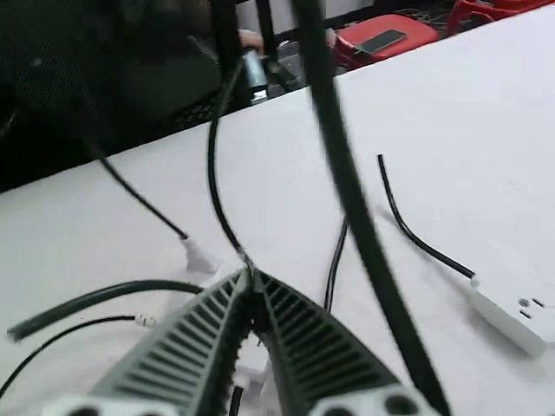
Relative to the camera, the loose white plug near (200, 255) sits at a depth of 10.2 inches.
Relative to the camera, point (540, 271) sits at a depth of 9.2 inches.
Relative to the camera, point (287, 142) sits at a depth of 12.9 inches.
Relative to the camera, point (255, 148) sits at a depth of 13.0 inches.
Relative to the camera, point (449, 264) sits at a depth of 9.5 inches.
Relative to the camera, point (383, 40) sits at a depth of 42.5 inches.
